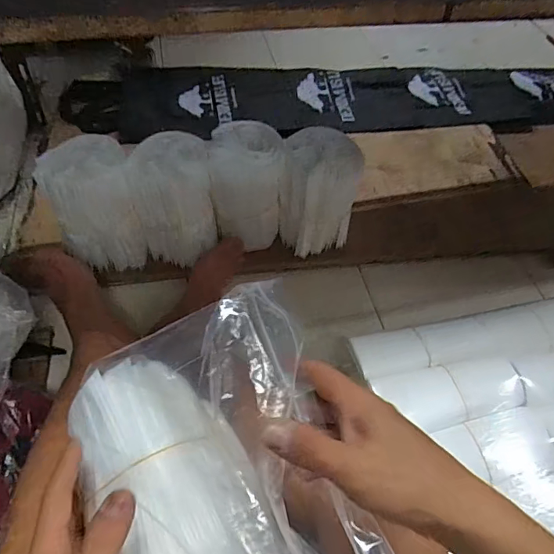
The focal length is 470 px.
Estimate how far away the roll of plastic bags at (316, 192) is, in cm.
77.8
